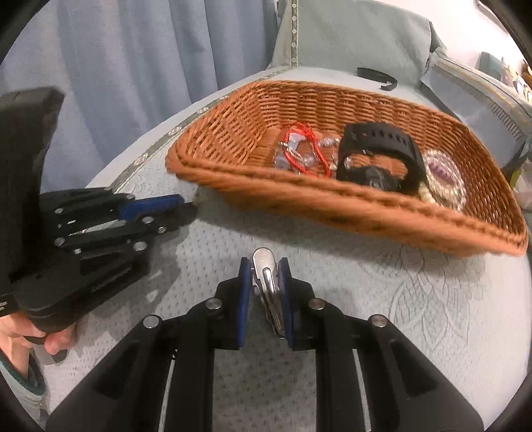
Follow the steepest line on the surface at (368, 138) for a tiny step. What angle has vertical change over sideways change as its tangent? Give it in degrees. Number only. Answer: 27
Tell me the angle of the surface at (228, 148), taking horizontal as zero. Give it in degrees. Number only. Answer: 70
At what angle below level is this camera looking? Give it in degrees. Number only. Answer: 49
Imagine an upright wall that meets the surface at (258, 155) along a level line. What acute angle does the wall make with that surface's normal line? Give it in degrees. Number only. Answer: 5
